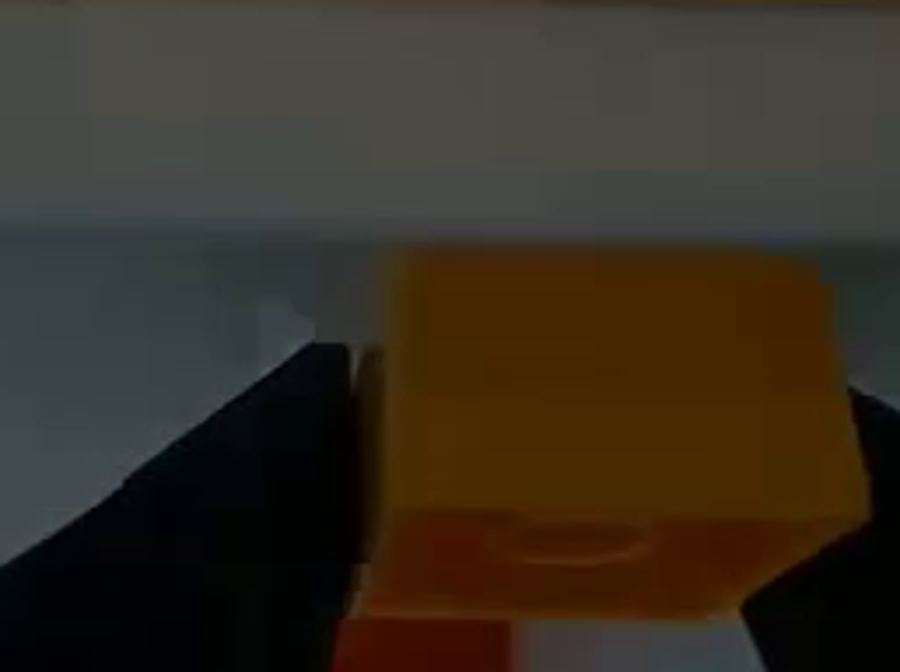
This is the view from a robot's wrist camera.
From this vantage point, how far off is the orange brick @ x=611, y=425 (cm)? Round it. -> It's roughly 7 cm from the lens.
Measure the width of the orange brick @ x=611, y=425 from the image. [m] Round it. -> The orange brick @ x=611, y=425: about 0.03 m.
